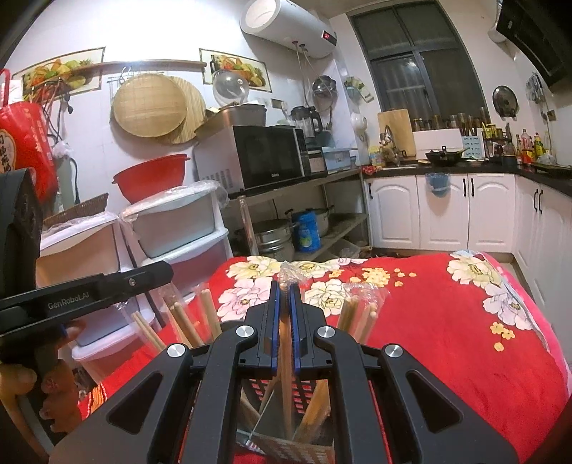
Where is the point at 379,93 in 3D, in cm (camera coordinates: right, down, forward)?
(98.1, -145.1, 175.7)

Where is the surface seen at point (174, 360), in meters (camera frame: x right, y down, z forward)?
(-0.038, 0.044, 0.060)

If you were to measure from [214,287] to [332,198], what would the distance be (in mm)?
1484

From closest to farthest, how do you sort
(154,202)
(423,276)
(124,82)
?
(423,276), (154,202), (124,82)

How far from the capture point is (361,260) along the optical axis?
21.59 inches

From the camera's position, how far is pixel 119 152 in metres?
0.702

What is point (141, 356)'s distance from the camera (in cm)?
32.8

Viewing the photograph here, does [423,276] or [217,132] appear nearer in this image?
[423,276]

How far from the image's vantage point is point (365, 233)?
171.5 cm

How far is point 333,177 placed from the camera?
1220 mm

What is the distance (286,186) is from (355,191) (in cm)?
90.9

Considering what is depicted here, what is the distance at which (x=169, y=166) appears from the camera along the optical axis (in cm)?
61.9

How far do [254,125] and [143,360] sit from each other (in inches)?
35.15

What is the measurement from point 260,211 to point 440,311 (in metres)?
1.167

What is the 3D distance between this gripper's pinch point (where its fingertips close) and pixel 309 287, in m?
0.341

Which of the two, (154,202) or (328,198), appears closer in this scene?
(154,202)

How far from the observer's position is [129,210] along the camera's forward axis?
50.6 cm

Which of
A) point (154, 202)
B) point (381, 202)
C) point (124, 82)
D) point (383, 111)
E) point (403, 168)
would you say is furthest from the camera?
point (383, 111)

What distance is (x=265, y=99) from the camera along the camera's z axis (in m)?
1.346

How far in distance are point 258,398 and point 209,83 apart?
1.397 metres

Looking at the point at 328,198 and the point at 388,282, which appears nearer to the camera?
the point at 388,282

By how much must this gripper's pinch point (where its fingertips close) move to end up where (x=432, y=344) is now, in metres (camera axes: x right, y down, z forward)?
(0.213, 0.123, 0.105)

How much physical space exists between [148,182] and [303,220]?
2.352 ft

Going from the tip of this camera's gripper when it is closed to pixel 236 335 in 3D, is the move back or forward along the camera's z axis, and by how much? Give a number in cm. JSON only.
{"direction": "back", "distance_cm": 5.4}

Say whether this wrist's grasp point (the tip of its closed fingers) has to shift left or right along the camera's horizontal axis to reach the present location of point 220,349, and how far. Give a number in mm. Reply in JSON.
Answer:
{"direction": "left", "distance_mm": 24}

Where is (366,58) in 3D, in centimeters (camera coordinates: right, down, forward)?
(85.5, -182.8, 161.2)

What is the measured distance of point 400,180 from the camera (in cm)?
142.2
